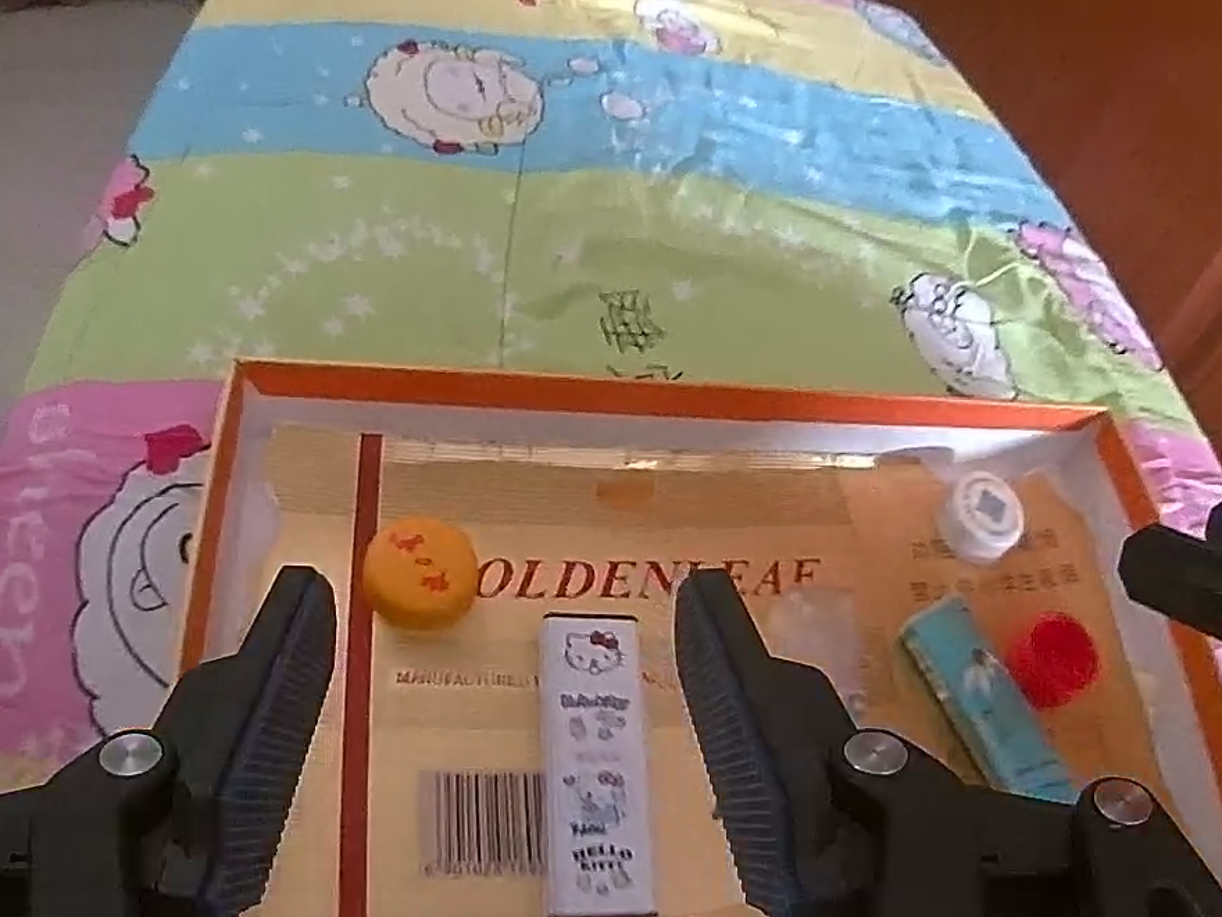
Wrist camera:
Explaining to a person looking back at the camera: is the red cap located at 1056,655 on their left or right relative to the yellow cap located at 420,571?
A) left
B) right
Answer: A
Does moving the yellow cap located at 420,571 rightward, as the camera sees it, eat into the gap between it and the white cap located at 982,516?
A) no
B) yes
Answer: B
